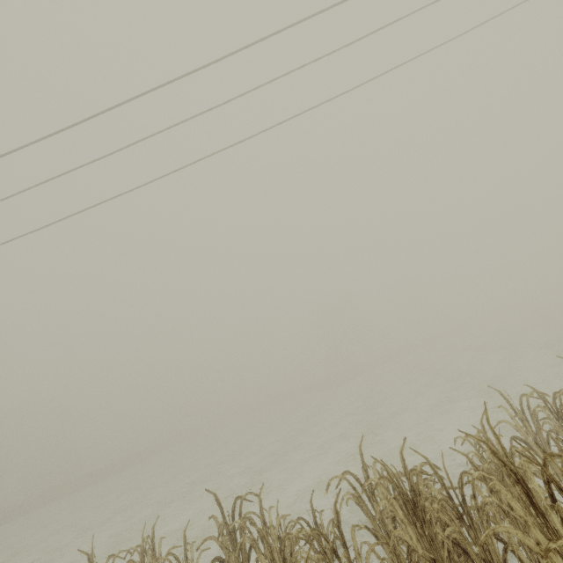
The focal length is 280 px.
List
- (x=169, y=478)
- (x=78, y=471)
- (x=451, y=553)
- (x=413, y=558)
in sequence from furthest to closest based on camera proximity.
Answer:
(x=78, y=471) → (x=169, y=478) → (x=413, y=558) → (x=451, y=553)

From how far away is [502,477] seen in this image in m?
3.17

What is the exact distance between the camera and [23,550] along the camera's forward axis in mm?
17953

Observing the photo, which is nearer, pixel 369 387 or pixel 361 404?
pixel 361 404

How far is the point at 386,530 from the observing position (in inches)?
160

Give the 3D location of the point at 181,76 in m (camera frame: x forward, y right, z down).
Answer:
(7.48, -2.65, -5.44)

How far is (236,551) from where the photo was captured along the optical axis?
4723 mm

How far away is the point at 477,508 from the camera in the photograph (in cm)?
303

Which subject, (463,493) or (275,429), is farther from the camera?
(275,429)

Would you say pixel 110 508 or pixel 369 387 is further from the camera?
pixel 369 387

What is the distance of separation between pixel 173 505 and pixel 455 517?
54.5ft

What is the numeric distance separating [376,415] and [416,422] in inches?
199

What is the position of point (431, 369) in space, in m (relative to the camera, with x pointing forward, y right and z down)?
(26.78, 14.27, 8.33)

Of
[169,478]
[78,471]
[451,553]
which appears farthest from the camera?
[78,471]

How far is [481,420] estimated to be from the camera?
429cm

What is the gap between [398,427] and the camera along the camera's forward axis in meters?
12.5

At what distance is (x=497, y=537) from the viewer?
3053mm
